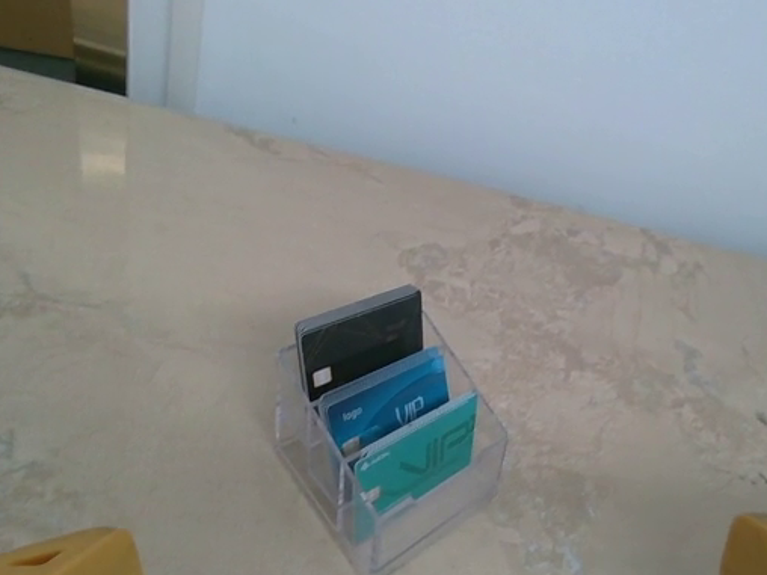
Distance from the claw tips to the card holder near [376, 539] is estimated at 211 mm.
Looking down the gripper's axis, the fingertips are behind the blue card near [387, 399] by 206 mm.
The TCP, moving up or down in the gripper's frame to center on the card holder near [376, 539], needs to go 149 mm down.
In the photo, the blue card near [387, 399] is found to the left of the gripper.
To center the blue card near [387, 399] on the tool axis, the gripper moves 20 mm left and 104 mm down.
